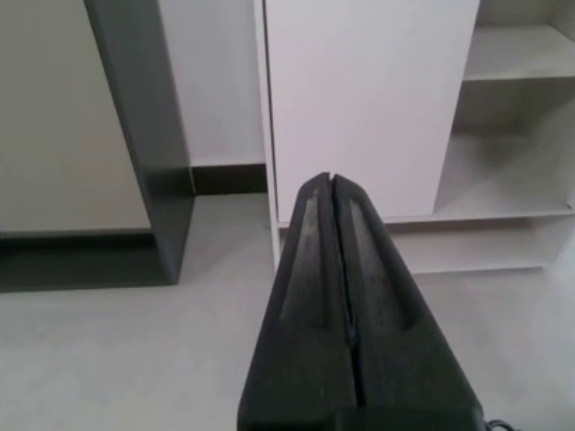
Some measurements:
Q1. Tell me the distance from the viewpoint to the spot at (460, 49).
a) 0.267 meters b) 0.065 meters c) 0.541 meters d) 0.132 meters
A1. c

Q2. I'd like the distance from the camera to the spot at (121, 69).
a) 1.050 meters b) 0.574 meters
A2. b

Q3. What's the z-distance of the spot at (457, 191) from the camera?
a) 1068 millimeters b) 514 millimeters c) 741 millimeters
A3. c

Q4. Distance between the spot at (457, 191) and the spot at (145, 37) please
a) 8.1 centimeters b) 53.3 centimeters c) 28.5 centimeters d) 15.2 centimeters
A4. b

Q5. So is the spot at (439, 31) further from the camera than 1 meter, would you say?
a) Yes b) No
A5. b

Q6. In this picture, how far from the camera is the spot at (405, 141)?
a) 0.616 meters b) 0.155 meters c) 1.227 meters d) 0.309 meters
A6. a

